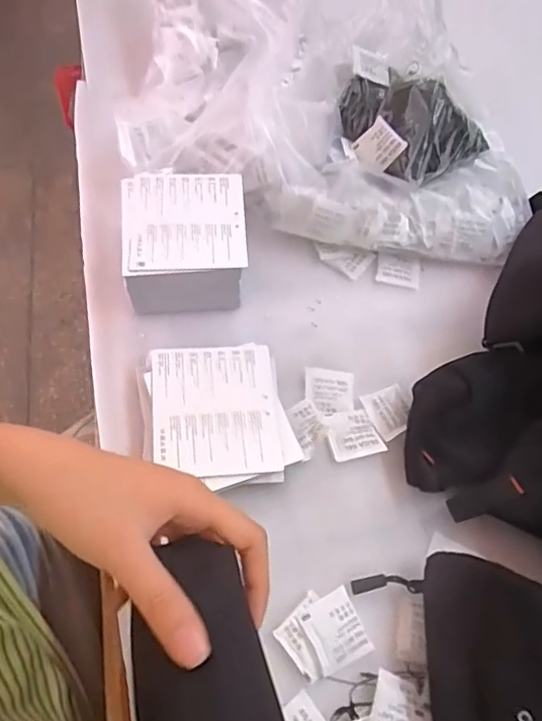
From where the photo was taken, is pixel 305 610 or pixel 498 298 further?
pixel 498 298

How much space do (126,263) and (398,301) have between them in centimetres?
24.1

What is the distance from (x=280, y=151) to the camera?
0.508 m

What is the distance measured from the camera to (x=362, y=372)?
48.1cm

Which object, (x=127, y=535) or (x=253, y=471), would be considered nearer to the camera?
(x=127, y=535)

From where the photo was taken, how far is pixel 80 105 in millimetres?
588

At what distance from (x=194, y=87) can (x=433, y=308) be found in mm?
330

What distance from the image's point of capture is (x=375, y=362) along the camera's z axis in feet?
1.596

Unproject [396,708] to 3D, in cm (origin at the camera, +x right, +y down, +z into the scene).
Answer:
(7.6, 20.9, 36.4)

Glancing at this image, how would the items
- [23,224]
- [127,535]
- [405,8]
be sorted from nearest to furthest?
[127,535]
[405,8]
[23,224]

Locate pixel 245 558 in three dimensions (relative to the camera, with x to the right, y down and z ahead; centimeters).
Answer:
(-1.3, 10.0, 29.9)

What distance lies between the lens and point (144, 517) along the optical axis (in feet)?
0.916

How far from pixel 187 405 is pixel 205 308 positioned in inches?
3.82

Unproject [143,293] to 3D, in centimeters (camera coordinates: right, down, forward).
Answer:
(-10.1, -5.3, 45.2)

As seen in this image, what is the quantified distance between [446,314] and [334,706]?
12.30 inches

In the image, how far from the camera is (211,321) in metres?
0.489

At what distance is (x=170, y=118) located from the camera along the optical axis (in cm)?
53.9

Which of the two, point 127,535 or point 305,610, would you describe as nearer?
point 127,535

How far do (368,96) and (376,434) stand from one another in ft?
1.092

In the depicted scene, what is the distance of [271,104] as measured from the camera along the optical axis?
1.641 feet

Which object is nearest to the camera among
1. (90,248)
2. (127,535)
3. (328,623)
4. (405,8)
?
(127,535)

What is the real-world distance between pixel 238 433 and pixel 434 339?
0.192 meters

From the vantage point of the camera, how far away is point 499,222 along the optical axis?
540 millimetres
